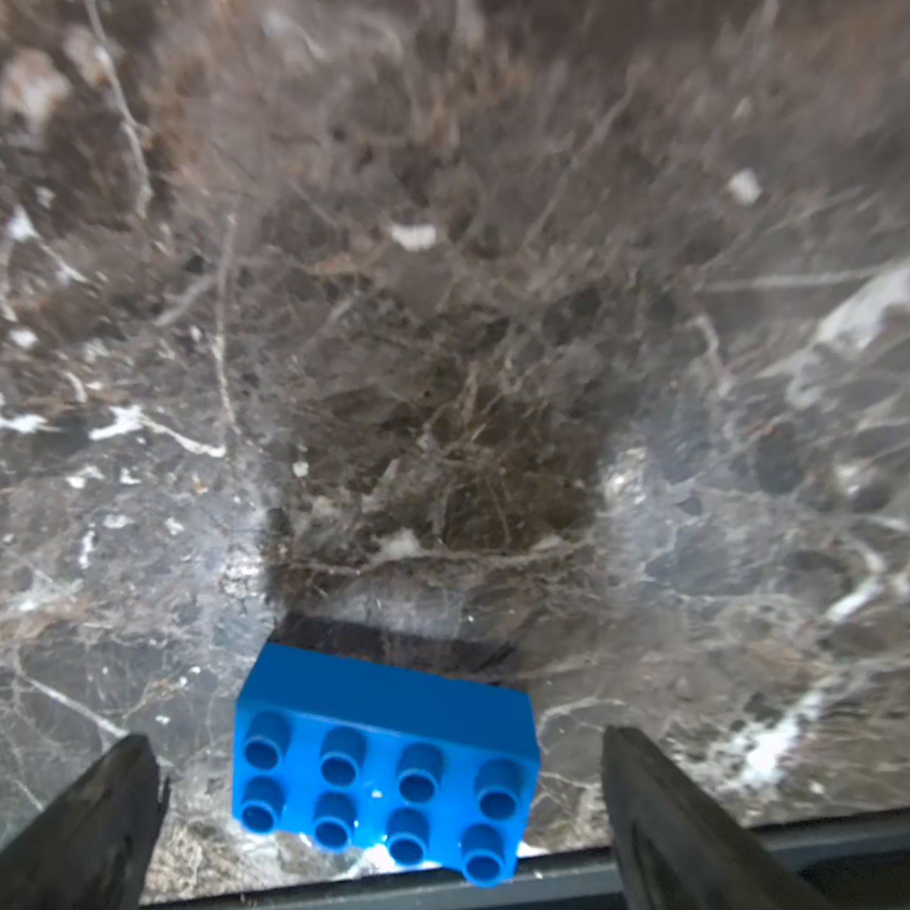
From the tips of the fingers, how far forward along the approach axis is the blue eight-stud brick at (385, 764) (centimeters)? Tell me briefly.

About 0.8 centimetres along the axis.

